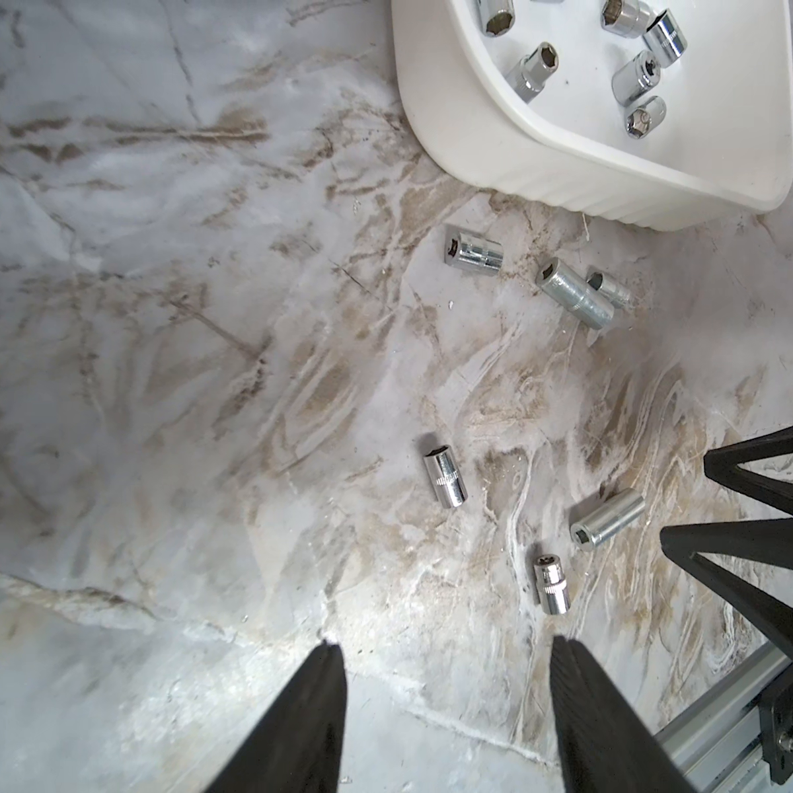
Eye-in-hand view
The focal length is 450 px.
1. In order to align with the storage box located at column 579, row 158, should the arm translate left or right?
Horizontally, the storage box located at column 579, row 158 is offset from the gripper to the right.
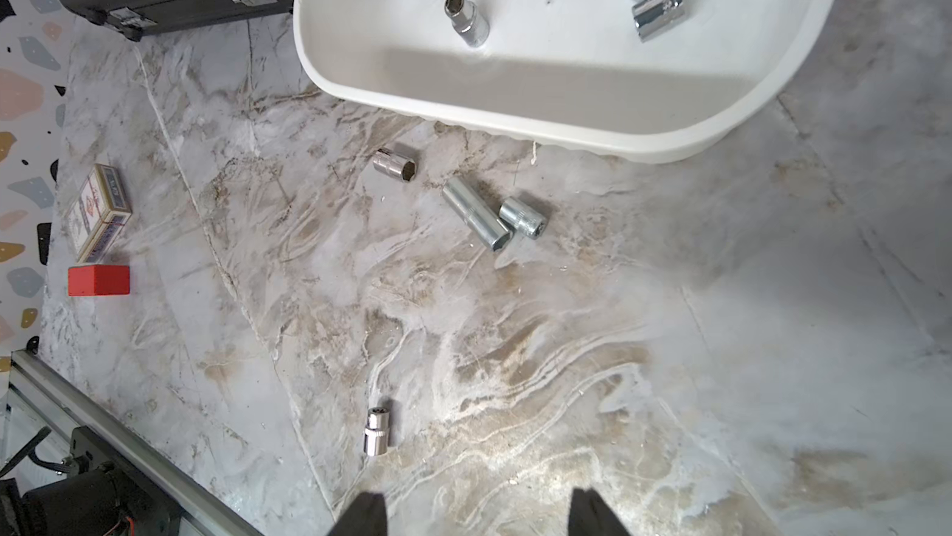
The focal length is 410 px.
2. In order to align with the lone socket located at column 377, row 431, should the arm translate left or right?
Horizontally, the lone socket located at column 377, row 431 is offset from the gripper to the left.
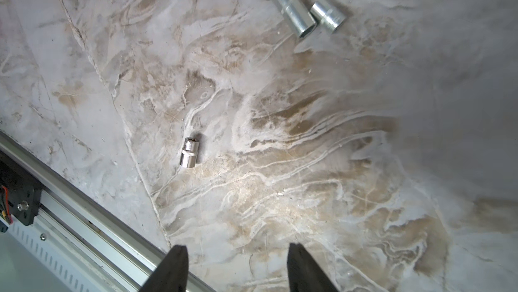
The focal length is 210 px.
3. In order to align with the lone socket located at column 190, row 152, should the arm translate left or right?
Horizontally, the lone socket located at column 190, row 152 is offset from the gripper to the left.
